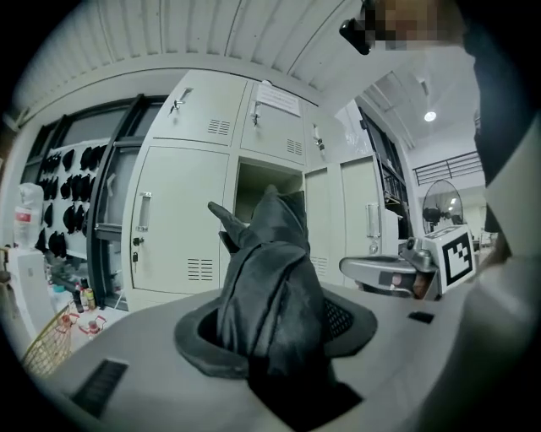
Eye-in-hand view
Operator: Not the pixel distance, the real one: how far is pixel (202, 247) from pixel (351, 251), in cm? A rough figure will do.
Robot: I'd say 41cm.
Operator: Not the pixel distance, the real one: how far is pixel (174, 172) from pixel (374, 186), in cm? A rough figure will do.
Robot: I'd say 56cm.
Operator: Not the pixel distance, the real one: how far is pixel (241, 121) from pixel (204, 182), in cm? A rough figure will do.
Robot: I'd say 27cm.
